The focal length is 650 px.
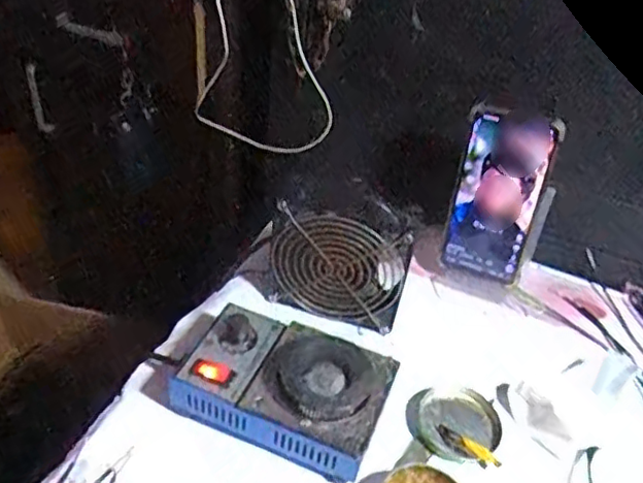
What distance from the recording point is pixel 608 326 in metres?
0.632

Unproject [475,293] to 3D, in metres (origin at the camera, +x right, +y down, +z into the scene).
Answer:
(0.150, 0.051, 0.631)

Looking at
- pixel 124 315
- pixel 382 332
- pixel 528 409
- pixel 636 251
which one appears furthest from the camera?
pixel 124 315

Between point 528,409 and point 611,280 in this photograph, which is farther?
point 611,280

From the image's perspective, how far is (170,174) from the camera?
0.870 m

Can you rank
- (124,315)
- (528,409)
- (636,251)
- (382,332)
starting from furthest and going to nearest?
(124,315)
(636,251)
(382,332)
(528,409)

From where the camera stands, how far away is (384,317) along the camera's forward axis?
0.576m

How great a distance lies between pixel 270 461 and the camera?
1.573 feet

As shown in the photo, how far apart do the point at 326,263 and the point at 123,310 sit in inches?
20.58

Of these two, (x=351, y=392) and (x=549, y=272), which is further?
(x=549, y=272)

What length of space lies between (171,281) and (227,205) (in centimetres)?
14.6

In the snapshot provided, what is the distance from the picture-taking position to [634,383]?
1.812 ft

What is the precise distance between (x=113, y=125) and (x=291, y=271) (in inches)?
13.36

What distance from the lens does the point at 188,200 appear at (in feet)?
2.991

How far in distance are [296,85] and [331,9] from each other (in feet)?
0.303

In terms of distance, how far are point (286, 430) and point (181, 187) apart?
0.510 meters

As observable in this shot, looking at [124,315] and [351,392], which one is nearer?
[351,392]

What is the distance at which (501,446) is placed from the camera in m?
0.496

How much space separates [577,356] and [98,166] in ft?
1.986

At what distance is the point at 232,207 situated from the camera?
940 mm

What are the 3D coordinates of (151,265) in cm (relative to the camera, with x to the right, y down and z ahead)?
(-24.8, 3.5, 95.3)

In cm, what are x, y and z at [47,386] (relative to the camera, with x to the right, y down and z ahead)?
(-43.6, 23.1, 103.7)

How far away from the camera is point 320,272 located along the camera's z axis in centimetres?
56.1
